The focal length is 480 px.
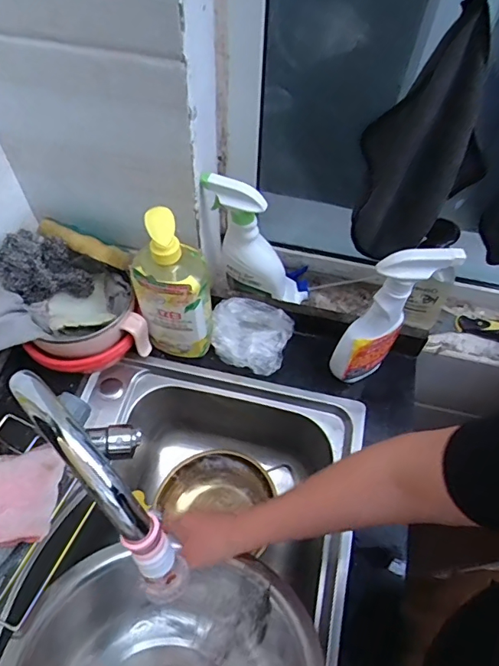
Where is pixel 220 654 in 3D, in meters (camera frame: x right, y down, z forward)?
(-0.032, 0.357, 0.537)

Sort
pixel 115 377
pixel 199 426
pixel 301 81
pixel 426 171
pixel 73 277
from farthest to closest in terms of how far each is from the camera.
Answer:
1. pixel 301 81
2. pixel 199 426
3. pixel 115 377
4. pixel 73 277
5. pixel 426 171

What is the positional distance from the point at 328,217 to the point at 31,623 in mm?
741

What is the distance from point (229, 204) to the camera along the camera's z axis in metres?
0.611

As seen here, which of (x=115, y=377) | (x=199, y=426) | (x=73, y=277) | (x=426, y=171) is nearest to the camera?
(x=426, y=171)

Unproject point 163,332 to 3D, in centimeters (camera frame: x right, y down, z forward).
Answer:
(-12.5, -0.1, 70.0)

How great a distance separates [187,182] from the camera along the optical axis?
1.924 feet

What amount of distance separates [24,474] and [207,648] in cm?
28.1

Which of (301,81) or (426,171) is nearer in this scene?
(426,171)

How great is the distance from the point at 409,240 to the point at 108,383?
0.479 meters

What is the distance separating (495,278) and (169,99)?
585 millimetres

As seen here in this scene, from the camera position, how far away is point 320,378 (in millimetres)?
734

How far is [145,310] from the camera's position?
661 mm

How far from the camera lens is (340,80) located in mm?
1089

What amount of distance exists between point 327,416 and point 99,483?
0.434 meters

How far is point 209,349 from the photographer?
0.745 m

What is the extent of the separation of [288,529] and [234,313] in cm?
34.3

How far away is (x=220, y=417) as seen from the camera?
0.840 m

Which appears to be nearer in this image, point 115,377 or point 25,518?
point 25,518

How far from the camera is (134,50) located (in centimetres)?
45.6

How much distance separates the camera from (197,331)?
2.229 feet

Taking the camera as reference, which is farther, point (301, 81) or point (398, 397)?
point (301, 81)

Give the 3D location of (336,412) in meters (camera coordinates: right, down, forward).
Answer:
(0.128, 0.116, 0.711)
